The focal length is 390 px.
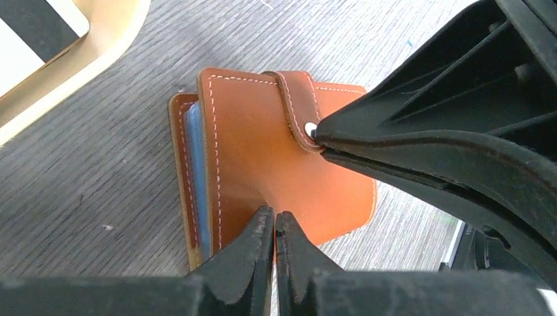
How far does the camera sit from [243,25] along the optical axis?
172 mm

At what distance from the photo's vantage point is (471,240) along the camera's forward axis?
33.3cm

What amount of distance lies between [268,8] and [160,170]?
9.6 centimetres

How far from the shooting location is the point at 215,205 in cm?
13.3

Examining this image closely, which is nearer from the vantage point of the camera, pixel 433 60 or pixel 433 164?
pixel 433 164

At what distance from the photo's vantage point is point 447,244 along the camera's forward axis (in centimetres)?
32.0

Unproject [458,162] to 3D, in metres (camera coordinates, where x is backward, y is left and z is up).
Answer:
(-0.095, -0.045, -0.001)

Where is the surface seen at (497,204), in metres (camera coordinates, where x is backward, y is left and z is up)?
(-0.097, -0.056, -0.012)

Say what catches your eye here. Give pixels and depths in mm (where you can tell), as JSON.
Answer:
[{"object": "oval tan wooden tray", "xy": [92, 38]}, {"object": "tan-brown leather card holder", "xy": [257, 154], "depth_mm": 147}]

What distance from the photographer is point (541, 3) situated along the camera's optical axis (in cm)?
10.4

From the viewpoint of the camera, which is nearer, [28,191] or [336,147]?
[28,191]

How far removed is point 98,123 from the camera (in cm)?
12.5

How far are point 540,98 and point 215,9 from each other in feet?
0.400

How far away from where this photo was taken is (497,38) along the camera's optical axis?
0.111m

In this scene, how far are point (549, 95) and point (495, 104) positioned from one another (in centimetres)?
2.1

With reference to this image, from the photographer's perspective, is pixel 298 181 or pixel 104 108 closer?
pixel 104 108

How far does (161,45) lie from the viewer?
0.143 m

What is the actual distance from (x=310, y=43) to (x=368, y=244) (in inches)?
4.82
